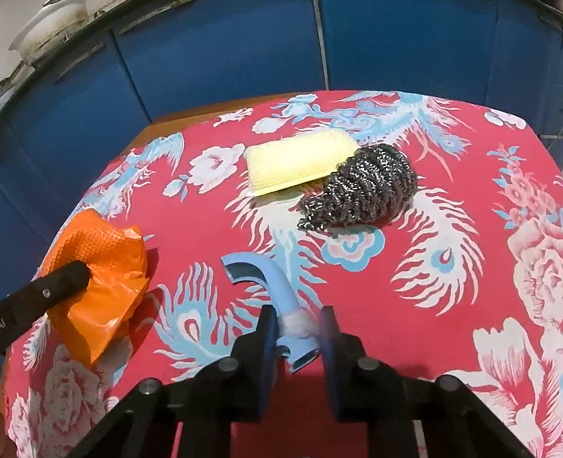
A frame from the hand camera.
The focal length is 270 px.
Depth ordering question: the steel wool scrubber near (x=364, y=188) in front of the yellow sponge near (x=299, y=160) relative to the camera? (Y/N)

Y.

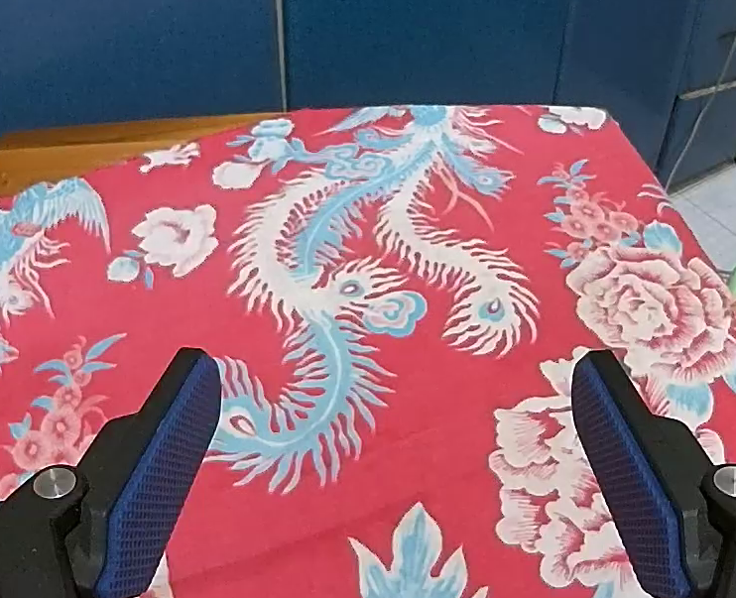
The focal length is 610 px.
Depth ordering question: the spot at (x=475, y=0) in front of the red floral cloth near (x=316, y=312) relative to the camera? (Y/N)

N.

